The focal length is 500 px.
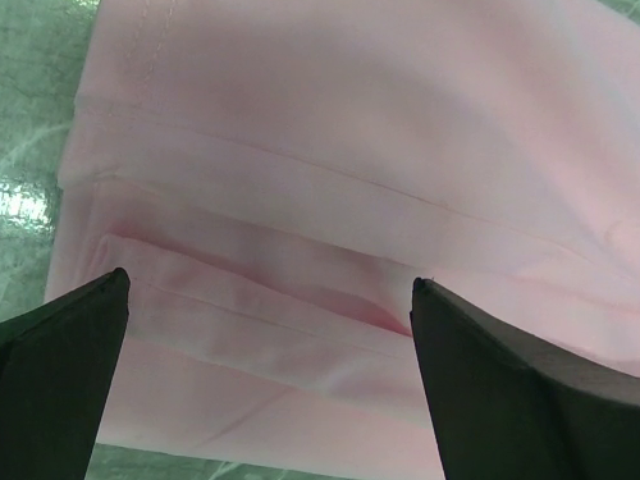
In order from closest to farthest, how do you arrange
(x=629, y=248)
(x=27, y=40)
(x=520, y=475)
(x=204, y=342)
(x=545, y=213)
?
(x=520, y=475) < (x=27, y=40) < (x=204, y=342) < (x=545, y=213) < (x=629, y=248)

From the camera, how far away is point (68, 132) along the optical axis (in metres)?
0.153

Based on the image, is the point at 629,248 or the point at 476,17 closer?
the point at 476,17

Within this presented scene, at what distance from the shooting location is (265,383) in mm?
211

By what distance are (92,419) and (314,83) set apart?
124mm

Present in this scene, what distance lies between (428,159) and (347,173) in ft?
0.110

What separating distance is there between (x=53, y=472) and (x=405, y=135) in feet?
0.498

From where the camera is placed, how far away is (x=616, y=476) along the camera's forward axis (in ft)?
0.199

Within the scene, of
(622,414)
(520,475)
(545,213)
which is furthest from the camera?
(545,213)

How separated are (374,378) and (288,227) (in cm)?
8.6

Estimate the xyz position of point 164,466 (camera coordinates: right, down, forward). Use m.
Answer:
(-0.066, 0.096, 0.210)

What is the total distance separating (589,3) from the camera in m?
0.196

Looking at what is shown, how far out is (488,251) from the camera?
218 mm

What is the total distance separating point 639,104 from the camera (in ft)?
0.724

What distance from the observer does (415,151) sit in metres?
0.192

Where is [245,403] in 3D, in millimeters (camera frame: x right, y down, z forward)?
(-32, 69, 211)

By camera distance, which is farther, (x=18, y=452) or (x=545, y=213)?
(x=545, y=213)

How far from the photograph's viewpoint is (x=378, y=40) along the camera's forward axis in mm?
174

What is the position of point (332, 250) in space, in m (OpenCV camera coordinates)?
(0.005, 0.004, 0.198)

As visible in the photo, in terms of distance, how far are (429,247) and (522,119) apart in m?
0.063

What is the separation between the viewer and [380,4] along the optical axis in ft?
0.560

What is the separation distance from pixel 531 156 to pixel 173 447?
0.192 meters

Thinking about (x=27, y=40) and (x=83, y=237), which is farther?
(x=83, y=237)
